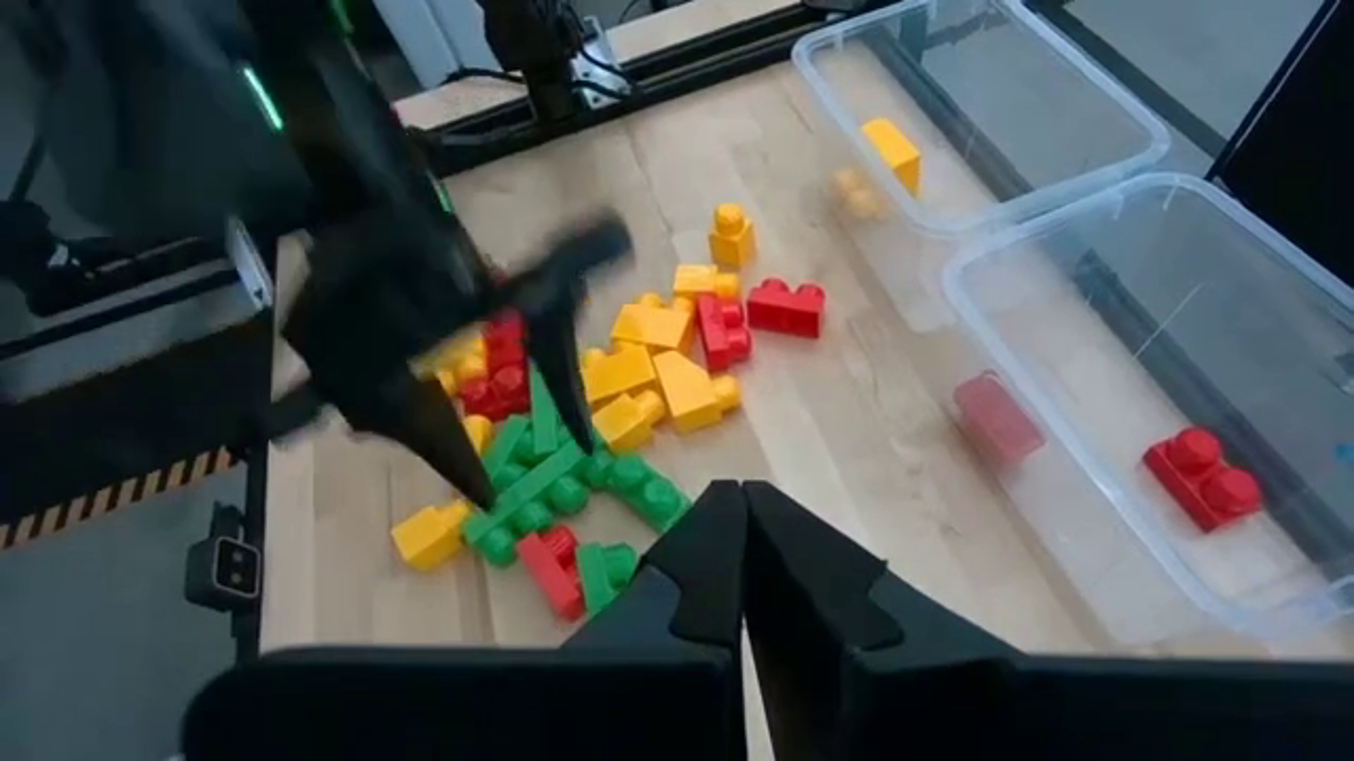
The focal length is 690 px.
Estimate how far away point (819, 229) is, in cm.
66.1
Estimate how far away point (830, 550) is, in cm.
7.8
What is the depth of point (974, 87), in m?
0.64
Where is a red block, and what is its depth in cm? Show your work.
Location: (1215, 489)
Edges: (1179, 501), (1223, 461)
Size in pixels = sqrt((1223 - 1179)**2 + (501 - 461)**2) = 59 px
Real size ~ 3.7 cm
Depth = focal length * real size / size in pixels = 690 * 3.7 / 59 = 43.3 cm
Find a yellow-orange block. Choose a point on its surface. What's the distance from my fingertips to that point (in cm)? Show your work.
Where the fingertips would meet: pixel (745, 500), depth ~ 10.9 cm
Yellow-orange block: pixel (703, 398), depth ~ 54.5 cm
Ahead = object depth - fingertip depth = 54.5 - 10.9 = 43.6 cm
Right of the fingertips ~ 0.8 cm
Down from the fingertips ~ -0.7 cm
Total distance = sqrt(ahead**2 + right**2 + down**2) = sqrt(43.6**2 + 0.8**2 + (-0.7)**2) = 43.6 cm
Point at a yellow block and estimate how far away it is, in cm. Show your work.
Location: (426, 535)
Edges: (421, 509), (451, 555)
Size in pixels = sqrt((451 - 421)**2 + (555 - 509)**2) = 55 px
Real size ~ 4.3 cm
Depth = focal length * real size / size in pixels = 690 * 4.3 / 55 = 53.9 cm
